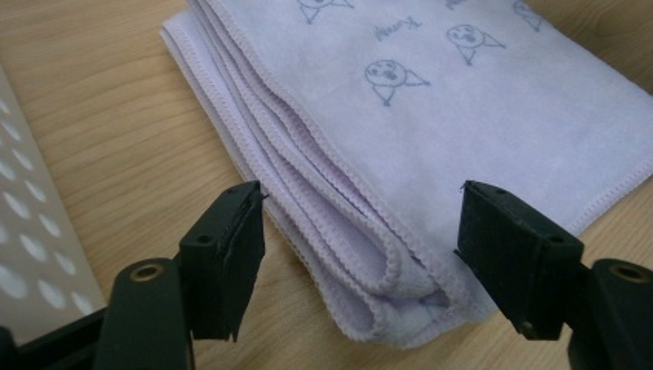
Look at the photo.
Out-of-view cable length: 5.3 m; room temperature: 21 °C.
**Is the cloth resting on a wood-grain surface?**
Yes, it is lying on a wood-grain surface.

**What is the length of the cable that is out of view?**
5.3 m

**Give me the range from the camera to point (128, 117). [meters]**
0.158

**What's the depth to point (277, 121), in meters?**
0.136

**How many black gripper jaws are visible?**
There are two black gripper jaws.

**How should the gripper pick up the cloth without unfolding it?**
Pinch all the layers together firmly.

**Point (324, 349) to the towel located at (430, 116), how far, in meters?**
0.103

